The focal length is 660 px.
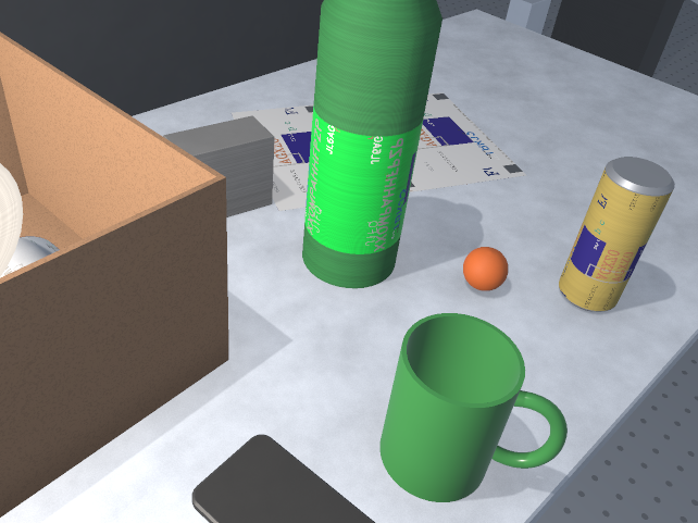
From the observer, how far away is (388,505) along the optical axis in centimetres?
43.9

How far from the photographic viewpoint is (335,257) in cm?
57.3

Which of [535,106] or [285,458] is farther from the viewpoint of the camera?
[535,106]

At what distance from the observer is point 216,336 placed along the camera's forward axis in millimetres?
487

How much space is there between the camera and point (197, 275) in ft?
1.421

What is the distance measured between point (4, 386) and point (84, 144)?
22.6 cm

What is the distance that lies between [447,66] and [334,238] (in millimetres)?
523

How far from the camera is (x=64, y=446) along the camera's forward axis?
0.416 m

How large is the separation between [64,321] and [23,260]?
132 millimetres

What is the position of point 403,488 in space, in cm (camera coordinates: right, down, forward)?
(3.6, 15.1, 44.8)

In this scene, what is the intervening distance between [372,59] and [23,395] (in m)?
0.304

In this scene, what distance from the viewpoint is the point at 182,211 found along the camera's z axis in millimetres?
391

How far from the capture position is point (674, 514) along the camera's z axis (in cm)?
140.5

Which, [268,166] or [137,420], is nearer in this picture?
[137,420]

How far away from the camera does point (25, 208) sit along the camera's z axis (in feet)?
2.055

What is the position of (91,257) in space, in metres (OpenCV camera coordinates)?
(-0.139, -0.002, 0.355)
